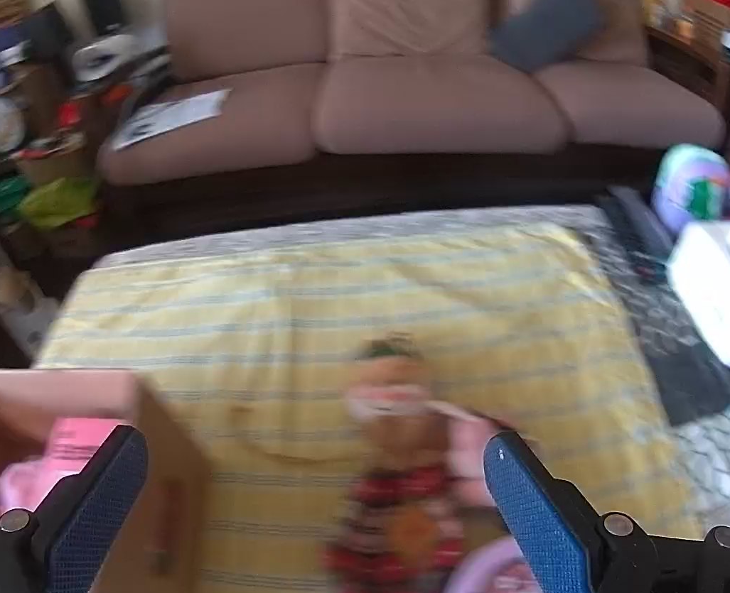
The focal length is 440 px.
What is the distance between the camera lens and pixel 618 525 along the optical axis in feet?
0.222

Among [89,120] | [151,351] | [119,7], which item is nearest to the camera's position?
[151,351]

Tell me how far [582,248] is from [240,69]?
4.293 feet

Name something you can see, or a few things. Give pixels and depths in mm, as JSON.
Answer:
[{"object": "blurred doll", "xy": [391, 496], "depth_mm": 317}]

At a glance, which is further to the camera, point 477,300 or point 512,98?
point 512,98

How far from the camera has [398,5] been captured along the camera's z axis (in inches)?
45.75

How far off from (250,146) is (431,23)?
735 mm

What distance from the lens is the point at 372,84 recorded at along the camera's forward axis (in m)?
1.041

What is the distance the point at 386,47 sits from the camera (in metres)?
1.229

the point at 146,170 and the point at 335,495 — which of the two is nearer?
the point at 335,495

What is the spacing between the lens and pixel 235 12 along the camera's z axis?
1.243 metres

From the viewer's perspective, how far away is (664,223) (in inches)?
21.58

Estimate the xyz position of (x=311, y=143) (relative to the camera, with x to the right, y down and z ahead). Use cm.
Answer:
(-12.3, -37.1, 100.7)

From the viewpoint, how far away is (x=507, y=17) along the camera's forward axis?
1.223 metres

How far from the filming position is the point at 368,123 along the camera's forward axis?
97.6 cm

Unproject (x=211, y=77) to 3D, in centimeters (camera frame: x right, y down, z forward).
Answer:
(-52.9, -79.4, 135.8)

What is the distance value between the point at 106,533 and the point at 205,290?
0.493m

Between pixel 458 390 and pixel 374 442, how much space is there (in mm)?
115
